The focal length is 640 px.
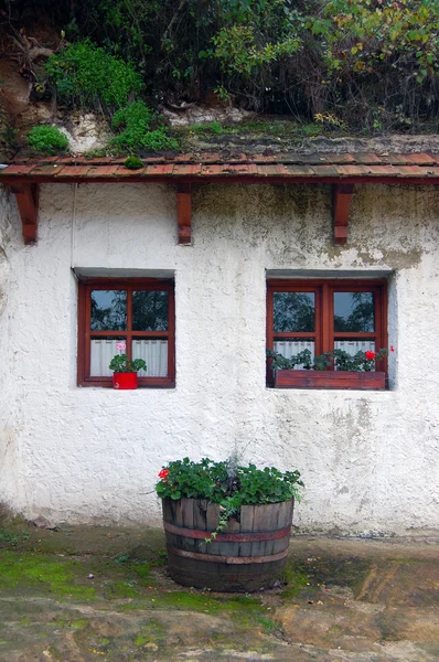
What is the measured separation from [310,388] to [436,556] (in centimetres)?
182

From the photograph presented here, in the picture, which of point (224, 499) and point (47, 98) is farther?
point (47, 98)

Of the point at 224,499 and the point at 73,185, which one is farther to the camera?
the point at 73,185

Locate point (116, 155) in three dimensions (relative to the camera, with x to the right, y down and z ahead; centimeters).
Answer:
(-102, -174, 629)

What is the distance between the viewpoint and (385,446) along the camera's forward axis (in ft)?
19.6

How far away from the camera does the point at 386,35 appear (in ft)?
22.6

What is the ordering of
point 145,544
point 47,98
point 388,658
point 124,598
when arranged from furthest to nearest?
point 47,98 > point 145,544 > point 124,598 > point 388,658

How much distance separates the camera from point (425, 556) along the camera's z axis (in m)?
5.52

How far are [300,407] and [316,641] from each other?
239 centimetres

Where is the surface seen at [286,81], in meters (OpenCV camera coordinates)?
(0.74, -2.76, 7.04)

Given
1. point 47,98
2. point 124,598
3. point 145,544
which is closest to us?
point 124,598

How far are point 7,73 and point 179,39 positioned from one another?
1.90m

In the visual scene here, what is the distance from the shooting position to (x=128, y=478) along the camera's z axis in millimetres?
6000

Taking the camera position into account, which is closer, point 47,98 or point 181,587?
point 181,587

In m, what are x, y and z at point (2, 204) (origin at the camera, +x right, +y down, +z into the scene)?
(-2.05, -1.19, 6.03)

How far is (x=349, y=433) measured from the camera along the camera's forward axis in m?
6.00

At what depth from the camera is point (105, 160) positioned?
5.90 m

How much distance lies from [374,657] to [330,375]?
2782mm

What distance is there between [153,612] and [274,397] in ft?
7.98

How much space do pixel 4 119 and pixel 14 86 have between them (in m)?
0.68

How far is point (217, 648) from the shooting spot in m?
3.74

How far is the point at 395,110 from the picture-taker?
6996 mm

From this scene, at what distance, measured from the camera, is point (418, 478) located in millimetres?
5961
